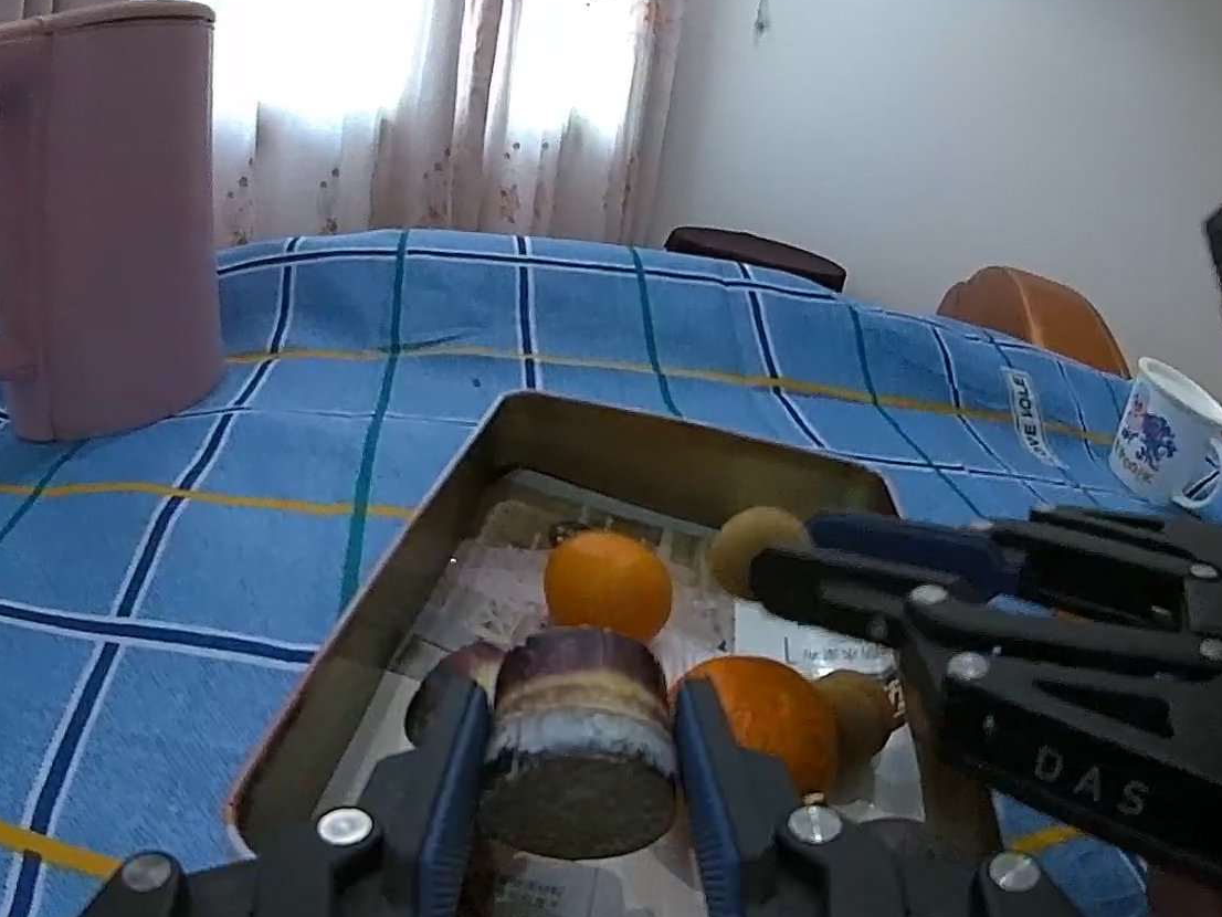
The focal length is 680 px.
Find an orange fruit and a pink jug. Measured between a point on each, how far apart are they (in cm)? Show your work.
Orange fruit: pixel (601, 577), depth ≈ 19.1 cm
Pink jug: pixel (104, 303), depth ≈ 24.8 cm
Offset in the image plane ≈ 25.9 cm
Depth offset = 24.8 − 19.1 = 5.7 cm
Straight-line distance = √(offset in the image plane² + depth offset²) = √(25.9² + 5.7²) = 26.5 cm
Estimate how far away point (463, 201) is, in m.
1.400
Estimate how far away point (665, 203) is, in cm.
244.3
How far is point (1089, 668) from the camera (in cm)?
9.0
